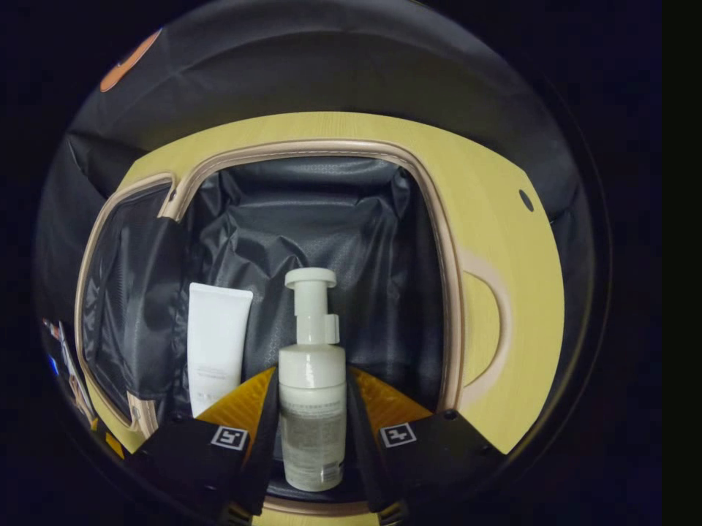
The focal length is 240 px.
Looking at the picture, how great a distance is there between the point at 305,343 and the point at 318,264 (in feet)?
0.327

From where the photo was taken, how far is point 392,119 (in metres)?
0.349

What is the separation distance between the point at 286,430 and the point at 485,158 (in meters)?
0.469

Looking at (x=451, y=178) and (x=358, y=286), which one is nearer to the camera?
(x=358, y=286)

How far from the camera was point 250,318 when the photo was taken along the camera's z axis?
181 mm

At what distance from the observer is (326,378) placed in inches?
4.16

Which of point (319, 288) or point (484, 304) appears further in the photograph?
point (484, 304)

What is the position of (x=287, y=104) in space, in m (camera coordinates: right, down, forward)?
(-0.088, -0.308, 0.311)

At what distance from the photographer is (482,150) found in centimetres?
33.9

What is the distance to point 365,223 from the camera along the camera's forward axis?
0.231 metres

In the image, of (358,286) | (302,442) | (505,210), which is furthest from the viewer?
(505,210)

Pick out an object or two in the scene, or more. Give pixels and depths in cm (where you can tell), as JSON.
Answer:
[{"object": "tube", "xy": [216, 354]}, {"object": "pump bottle", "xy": [311, 409], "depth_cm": 9.8}]

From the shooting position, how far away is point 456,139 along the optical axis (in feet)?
1.123

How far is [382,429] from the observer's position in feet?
0.225

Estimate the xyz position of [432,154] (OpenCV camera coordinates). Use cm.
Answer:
(12.8, -18.5, 31.5)

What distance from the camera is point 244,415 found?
0.248 ft

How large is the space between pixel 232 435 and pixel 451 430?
0.269 feet

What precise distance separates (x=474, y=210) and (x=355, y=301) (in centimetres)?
20.9
